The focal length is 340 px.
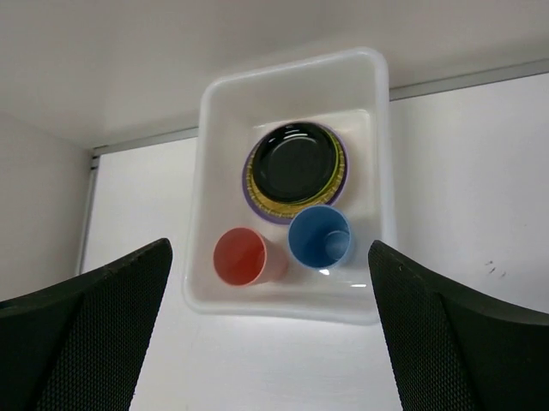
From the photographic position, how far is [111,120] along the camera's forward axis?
0.73 meters

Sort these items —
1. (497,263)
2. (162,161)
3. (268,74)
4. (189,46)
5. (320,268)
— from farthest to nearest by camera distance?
(162,161) → (268,74) → (189,46) → (497,263) → (320,268)

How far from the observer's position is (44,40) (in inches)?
19.57

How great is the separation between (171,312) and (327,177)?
1.300 ft

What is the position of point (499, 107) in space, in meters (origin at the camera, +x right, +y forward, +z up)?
(0.347, 0.530, 0.153)

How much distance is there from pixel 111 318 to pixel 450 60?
23.98 inches

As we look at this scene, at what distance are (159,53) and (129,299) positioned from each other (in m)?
0.52

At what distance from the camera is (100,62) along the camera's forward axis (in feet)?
1.79

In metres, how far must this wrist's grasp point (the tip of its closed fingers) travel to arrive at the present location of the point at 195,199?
0.41

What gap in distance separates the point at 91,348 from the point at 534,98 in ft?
2.12

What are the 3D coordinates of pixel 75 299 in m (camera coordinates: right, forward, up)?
(-0.051, 0.081, -0.024)

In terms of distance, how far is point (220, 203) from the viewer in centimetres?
57.4

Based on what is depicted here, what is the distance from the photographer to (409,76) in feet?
1.89

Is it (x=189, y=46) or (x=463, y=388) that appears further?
(x=189, y=46)

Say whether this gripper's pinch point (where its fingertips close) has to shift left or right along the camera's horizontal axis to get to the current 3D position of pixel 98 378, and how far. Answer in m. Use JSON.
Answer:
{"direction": "left", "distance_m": 0.044}

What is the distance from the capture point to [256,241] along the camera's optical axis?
519 millimetres

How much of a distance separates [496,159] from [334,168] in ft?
0.81

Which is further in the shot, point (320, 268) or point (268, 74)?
point (268, 74)

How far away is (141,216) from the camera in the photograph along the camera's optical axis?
0.73 metres

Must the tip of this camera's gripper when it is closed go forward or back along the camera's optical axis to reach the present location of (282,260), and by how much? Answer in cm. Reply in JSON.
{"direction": "forward", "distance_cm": 40.4}

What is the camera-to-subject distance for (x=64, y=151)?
2.662ft

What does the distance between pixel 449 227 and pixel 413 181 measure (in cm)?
9.2

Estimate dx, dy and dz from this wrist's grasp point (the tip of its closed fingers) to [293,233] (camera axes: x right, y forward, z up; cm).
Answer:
(2.2, 31.8, -2.3)

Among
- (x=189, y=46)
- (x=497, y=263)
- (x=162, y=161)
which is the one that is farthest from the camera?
(x=162, y=161)

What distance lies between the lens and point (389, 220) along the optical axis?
42.7 centimetres

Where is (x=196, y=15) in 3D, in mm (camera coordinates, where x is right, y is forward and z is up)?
(-118, 456, 256)

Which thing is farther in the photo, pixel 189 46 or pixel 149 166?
pixel 149 166
